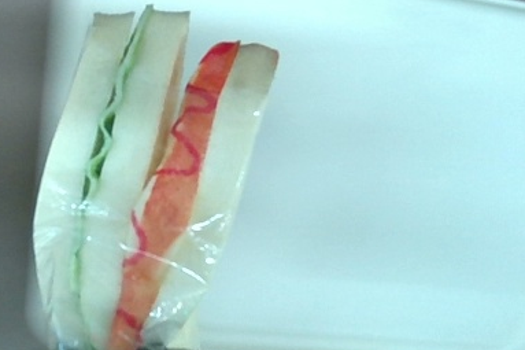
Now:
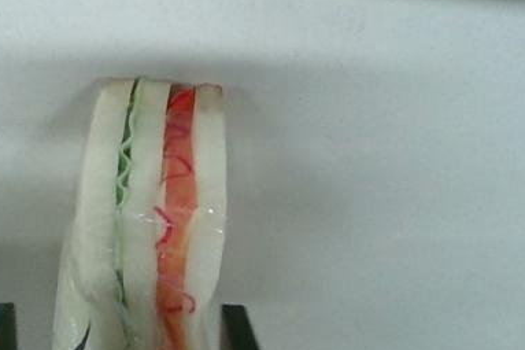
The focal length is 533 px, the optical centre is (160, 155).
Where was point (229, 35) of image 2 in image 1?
[375, 28]
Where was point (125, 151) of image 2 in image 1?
moved
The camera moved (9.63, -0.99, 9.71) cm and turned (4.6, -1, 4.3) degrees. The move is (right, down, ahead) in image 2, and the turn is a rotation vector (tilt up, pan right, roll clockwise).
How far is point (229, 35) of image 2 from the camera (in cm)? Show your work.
Same point in image 1: (375, 28)
Lens distortion: small
With the camera's turn undone = (375, 28) rotated by (-4.6, 1, -4.3) degrees = (374, 56)
Parallax in x = 374 - 229 = 145 px
Pixels from centre = 374 - 160 = 214 px
Depth = (focal length * move right - pixels from centre * move ahead) / parallax = (533 * 9.63 - 214 * 9.71) / 145 = (5132.79 - 2077.94) / 145 = 3054.85 / 145 = 21.1 cm
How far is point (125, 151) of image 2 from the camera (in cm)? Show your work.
Same point in image 1: it moved, so can't triangulate
Estimated depth ≈ 17.8 cm
